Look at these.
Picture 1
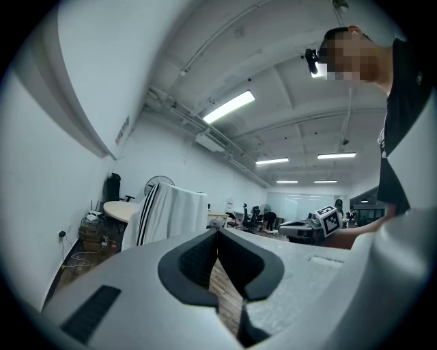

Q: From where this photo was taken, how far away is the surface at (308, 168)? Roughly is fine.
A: 5.0 m
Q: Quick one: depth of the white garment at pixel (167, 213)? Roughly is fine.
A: 0.5 m
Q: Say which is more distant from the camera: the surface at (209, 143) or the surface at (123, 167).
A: The surface at (209, 143)
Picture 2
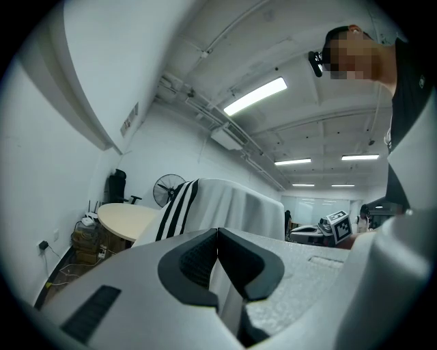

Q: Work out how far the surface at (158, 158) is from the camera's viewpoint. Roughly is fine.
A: 2.3 m
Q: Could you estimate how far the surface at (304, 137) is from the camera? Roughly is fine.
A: 2.9 m
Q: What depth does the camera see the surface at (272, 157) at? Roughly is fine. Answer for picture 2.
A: 4.7 m
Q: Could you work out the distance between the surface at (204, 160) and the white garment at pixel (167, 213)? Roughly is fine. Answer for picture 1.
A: 3.5 m
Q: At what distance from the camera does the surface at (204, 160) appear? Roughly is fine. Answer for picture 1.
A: 3.8 m
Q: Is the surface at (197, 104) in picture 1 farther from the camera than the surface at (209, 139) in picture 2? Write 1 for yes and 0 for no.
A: 0
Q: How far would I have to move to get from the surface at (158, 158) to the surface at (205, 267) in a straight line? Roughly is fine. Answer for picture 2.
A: 2.7 m
